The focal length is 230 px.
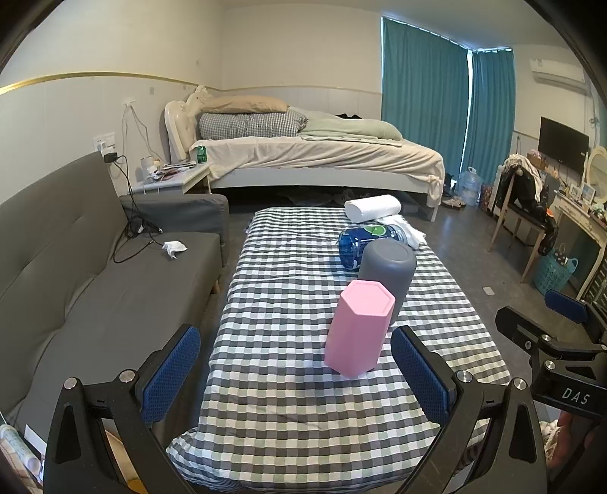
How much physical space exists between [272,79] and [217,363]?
10.564 ft

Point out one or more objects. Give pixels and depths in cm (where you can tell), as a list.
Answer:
- checked tablecloth (288, 304): 32.6 cm
- bed (323, 160): 151.4 cm
- grey sofa (76, 281)
- grey round cup (386, 272): 24.2 cm
- pink hexagonal cup (359, 328): 19.5 cm

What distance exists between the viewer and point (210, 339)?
81.6 centimetres

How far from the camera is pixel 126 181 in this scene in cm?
97.9

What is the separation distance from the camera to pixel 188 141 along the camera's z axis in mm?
1479

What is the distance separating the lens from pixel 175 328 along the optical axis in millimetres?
528

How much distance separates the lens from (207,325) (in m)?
0.86

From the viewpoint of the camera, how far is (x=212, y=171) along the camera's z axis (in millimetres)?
1510

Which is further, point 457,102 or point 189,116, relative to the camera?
point 457,102

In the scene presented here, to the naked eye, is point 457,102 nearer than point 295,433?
No

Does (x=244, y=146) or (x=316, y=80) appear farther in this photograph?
(x=316, y=80)

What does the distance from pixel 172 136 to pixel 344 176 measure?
1289 millimetres

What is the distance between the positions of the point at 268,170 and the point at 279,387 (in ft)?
5.05

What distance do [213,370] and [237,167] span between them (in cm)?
155.0

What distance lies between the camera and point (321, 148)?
1.49m

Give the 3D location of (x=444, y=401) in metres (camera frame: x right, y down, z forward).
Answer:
(0.049, 0.047, 0.055)

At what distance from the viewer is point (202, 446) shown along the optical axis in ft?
0.52

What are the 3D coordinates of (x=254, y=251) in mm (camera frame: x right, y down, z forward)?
(-77, -16, 434)
